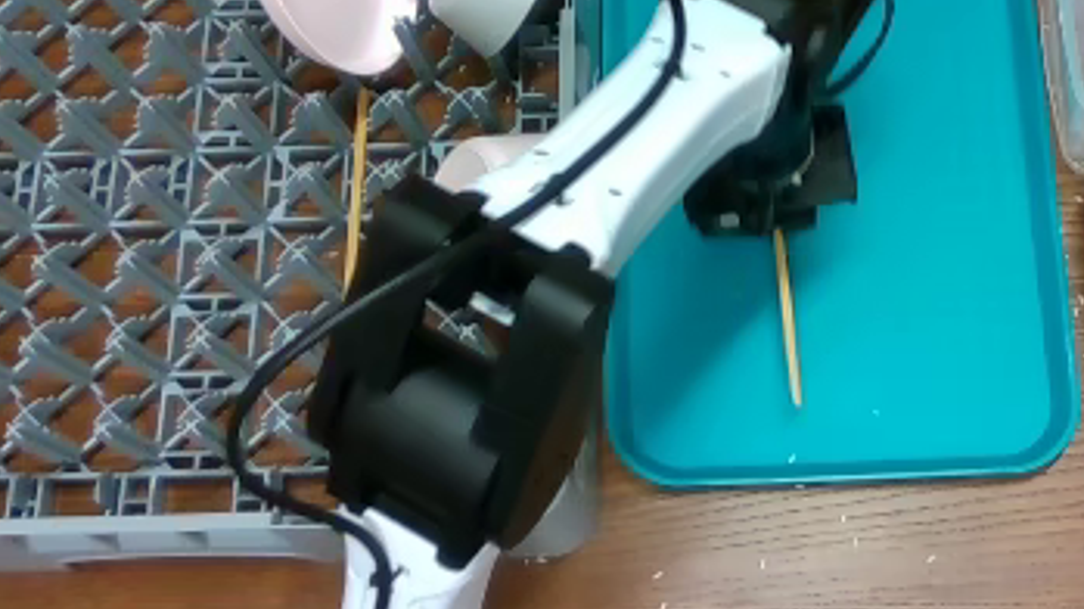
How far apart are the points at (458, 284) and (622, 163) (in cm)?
8.0
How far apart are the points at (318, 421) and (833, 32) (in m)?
0.292
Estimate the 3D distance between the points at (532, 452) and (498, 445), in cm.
1.4
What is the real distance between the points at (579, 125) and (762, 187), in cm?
24.0
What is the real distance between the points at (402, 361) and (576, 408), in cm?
6.6
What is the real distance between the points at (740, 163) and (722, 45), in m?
0.157
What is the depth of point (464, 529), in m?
0.533
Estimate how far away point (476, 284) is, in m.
0.549
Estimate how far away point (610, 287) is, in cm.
50.4
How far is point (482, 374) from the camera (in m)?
0.542
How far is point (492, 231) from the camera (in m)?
0.525
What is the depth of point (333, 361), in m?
0.530
